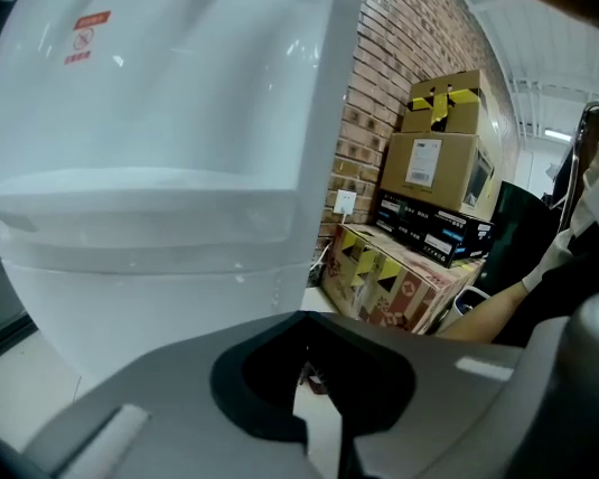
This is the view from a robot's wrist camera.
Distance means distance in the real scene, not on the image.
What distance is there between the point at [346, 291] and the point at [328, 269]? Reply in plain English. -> About 127 millimetres, straight-line.
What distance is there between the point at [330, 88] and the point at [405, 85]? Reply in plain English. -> About 786 millimetres, straight-line.
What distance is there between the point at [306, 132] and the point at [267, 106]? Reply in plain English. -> About 34 millimetres, straight-line.
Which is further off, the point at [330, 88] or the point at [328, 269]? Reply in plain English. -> The farther one is the point at [328, 269].
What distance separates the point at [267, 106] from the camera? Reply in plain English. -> About 92 millimetres.
